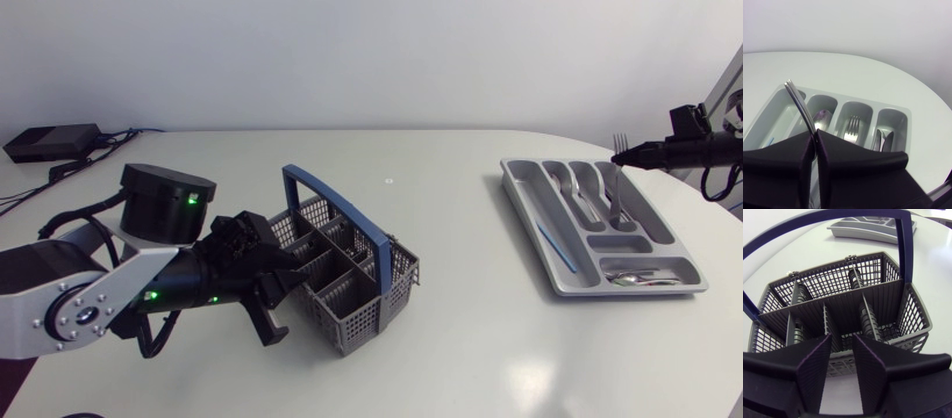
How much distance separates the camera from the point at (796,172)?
3.7 centimetres
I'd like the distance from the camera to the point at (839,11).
35.6 centimetres
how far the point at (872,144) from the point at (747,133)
23.3 centimetres
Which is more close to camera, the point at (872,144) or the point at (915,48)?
the point at (872,144)
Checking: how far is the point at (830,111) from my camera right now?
26.1 centimetres
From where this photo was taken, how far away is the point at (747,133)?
19.3 centimetres
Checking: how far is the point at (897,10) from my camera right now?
30.9 centimetres
